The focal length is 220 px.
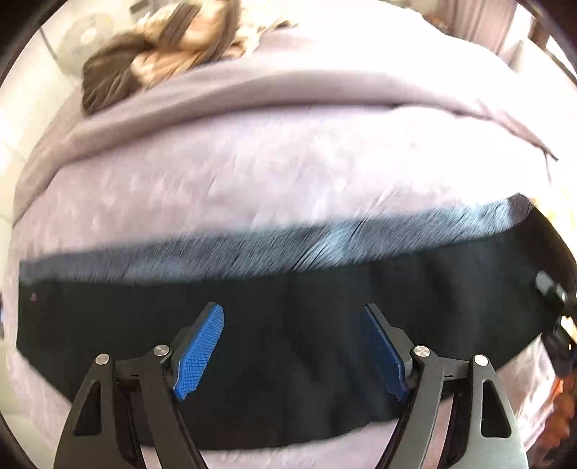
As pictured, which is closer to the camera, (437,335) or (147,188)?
(437,335)

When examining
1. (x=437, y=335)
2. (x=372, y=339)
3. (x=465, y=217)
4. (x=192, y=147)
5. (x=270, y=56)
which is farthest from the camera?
(x=270, y=56)

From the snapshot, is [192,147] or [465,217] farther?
[192,147]

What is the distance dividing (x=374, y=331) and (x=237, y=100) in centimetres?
25.9

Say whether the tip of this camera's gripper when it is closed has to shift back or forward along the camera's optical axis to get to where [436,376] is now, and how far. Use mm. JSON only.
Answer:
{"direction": "back", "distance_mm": 72}

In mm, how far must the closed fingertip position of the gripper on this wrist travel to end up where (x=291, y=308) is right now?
28

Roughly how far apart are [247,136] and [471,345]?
29.5cm

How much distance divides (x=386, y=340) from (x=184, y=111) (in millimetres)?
298

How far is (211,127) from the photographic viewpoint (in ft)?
0.715

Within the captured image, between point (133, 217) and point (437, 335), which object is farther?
point (133, 217)

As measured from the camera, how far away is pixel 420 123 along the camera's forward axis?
7.97 inches

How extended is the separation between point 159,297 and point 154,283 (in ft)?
0.045

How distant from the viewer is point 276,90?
0.204 meters

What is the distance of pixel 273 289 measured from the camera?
0.163 metres

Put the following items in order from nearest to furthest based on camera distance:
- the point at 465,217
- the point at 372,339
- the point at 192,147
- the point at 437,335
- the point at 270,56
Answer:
the point at 372,339
the point at 437,335
the point at 465,217
the point at 192,147
the point at 270,56

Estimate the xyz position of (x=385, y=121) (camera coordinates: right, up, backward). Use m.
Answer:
(0.104, 0.138, -0.203)

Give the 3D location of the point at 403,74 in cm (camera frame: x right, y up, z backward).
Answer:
(14.7, 22.6, -19.8)

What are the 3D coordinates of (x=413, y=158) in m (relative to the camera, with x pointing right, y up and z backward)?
(0.124, 0.090, -0.190)

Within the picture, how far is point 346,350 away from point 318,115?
23.6 cm

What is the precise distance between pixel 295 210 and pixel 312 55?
26.9cm

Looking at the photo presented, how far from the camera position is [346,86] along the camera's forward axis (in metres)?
0.201

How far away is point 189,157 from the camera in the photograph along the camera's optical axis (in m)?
0.201

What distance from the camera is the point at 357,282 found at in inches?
6.38

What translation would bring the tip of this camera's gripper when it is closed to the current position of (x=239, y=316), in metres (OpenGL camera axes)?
(-0.038, -0.016, -0.026)

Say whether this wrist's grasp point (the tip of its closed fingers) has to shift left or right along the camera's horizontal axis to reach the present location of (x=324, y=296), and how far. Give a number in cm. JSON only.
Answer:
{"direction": "right", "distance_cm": 2.4}

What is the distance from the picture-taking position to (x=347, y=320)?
0.500ft

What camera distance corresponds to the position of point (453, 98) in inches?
7.82
